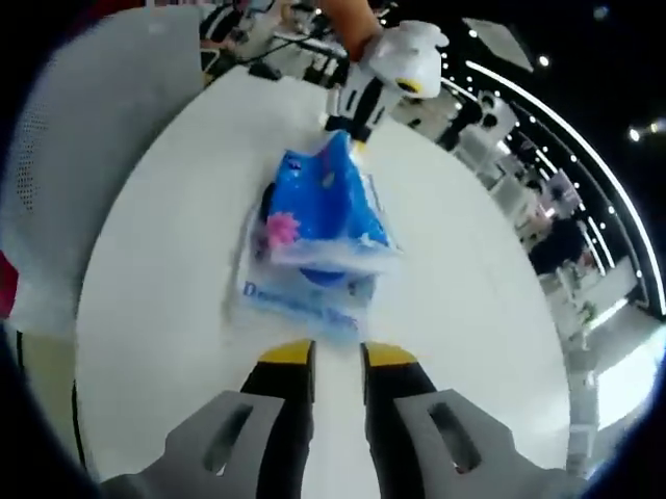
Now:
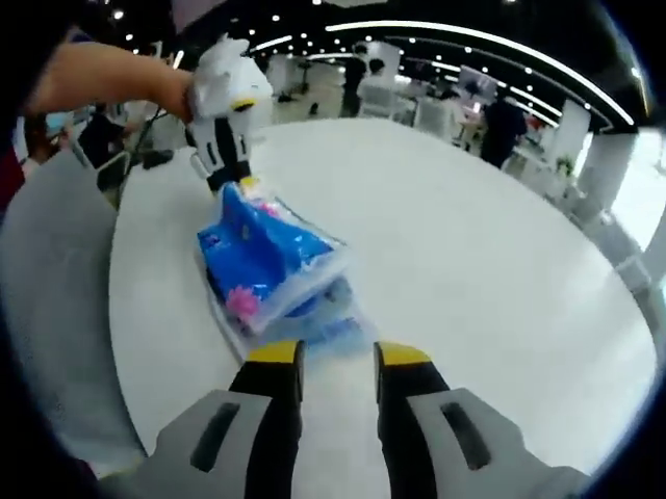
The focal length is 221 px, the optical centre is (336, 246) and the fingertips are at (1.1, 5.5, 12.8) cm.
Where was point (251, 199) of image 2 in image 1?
[352, 159]
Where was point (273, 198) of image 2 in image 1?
[367, 173]
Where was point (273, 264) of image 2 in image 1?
[332, 220]
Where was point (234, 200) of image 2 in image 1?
[340, 148]
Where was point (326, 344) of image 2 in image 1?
[320, 323]
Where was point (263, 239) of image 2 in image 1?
[341, 195]
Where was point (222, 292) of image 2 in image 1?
[269, 207]
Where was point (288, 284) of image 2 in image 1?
[333, 245]
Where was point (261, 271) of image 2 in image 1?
[317, 218]
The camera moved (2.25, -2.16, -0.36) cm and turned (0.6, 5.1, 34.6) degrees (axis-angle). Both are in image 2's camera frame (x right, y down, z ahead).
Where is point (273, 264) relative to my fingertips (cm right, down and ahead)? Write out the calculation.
Match in image 1: (332, 220)
Lens distortion: small
Corrected for the turn = (332, 220) rotated by (-0.6, -5.1, -34.6) degrees = (300, 235)
Disparity in y = 235 - 264 = -29 px
Pixels from centre = 235 - 246 = -11 px
Depth = (focal length × move down - pixels from centre × move ahead) / disparity = (221 × (-2.16) - (-11) × (-0.36)) / (-29) = (-477.36 - 3.96) / (-29) = -481.32 / (-29) = 16.6 cm
Right of the camera ≈ -4.9 cm
Down from the camera ≈ 1.4 cm
From the fingertips = (right, down, depth) - fingertips = (-4.9, 1.4, 16.6) - (1.1, 5.5, 12.8) = (-6.0, -4.1, 3.8) cm
Would the fingertips close on that exact spot? no
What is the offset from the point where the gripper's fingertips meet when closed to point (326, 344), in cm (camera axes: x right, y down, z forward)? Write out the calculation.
Match in image 1: (320, 323)
Lens distortion: too large to triangulate
Depth ≈ 17.1 cm
Right of the camera ≈ -0.9 cm
Down from the camera ≈ 8.2 cm
From the fingertips = (right, down, depth) - fingertips = (-0.9, 8.2, 17.1) - (1.1, 5.5, 12.8) = (-2.0, 2.7, 4.3) cm
Would the fingertips close on that exact spot? no
